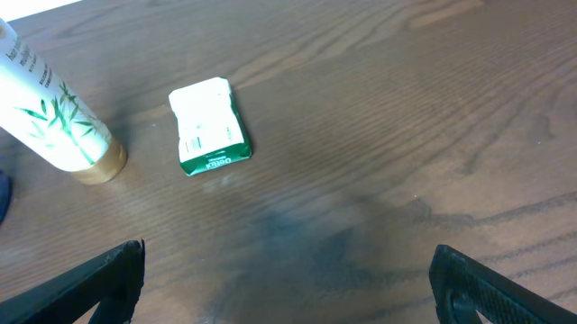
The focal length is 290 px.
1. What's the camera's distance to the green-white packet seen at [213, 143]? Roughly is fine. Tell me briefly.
The green-white packet seen at [213, 143] has a depth from the camera of 23 centimetres.
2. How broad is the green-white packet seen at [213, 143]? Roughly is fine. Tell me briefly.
The span of the green-white packet seen at [213, 143] from edge to edge is 5 centimetres.
